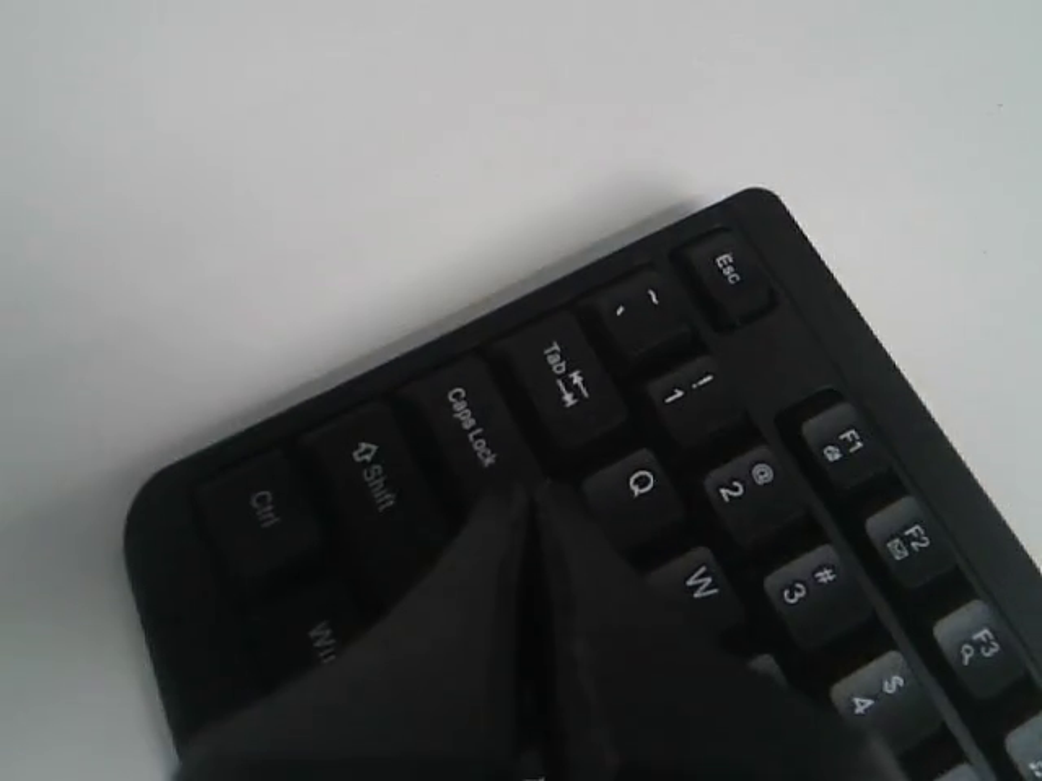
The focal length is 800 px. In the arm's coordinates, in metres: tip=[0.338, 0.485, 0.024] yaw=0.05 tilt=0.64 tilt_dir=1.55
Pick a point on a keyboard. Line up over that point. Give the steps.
Keyboard: pixel (700, 381)
Spot straight below the gripper: (515, 587)
Error right in the image ~ 0.032 m
Error up in the image ~ 0.035 m
Image right, in the arm's axes = (cos(yaw), sin(yaw)) = (cos(0.05), sin(0.05)) = (0.999, 0.050)
Image up, in the arm's axes = (-sin(yaw), cos(yaw)) = (-0.050, 0.999)
Move = error right * image right + error up * image up = 0.032 * (0.999, 0.050) + 0.035 * (-0.050, 0.999) = (0.030, 0.037) m
Goal = tip + move = (0.338, 0.485) + (0.030, 0.037) = (0.368, 0.522) m
Distance to move = sqrt(0.030**2 + 0.037**2) = 0.048 m
Lined up already (within 0.02 m)? 0.048 >= 0.02, so no
